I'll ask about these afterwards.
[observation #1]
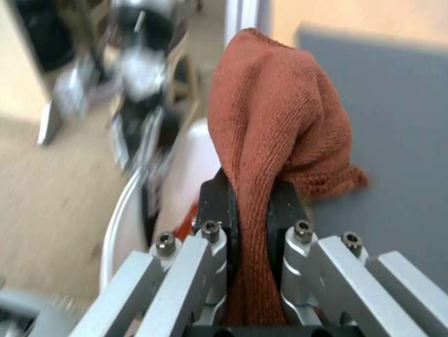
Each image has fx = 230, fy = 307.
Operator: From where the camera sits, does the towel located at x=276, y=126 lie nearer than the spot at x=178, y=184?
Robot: yes
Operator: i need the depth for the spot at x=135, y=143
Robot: 25.9 cm
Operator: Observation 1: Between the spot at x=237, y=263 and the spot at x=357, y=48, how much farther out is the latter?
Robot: 21.0 cm
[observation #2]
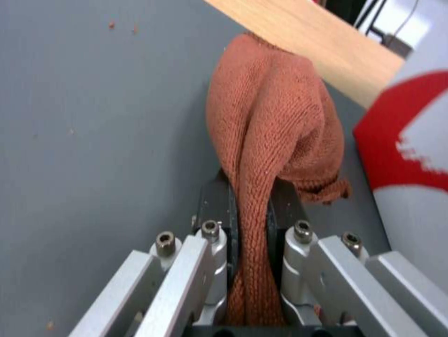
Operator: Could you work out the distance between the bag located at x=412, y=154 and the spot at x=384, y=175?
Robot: 2.9 cm
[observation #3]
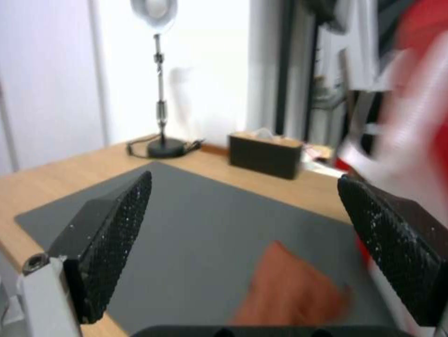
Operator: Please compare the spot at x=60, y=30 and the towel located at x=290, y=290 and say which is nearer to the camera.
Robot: the towel located at x=290, y=290
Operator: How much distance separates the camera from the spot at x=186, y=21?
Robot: 88.4 cm
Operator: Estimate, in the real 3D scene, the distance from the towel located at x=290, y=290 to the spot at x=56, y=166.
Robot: 79.6 cm
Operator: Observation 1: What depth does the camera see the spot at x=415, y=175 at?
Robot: 19.1 cm
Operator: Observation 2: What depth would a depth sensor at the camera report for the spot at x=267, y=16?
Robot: 37.9 cm
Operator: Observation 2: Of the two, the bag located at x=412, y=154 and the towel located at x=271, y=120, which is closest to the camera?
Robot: the towel
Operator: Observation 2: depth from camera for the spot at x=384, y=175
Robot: 20.3 cm
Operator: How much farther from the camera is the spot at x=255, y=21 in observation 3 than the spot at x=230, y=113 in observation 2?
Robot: 67.5 cm
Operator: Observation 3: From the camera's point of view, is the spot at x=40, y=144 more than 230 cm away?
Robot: no
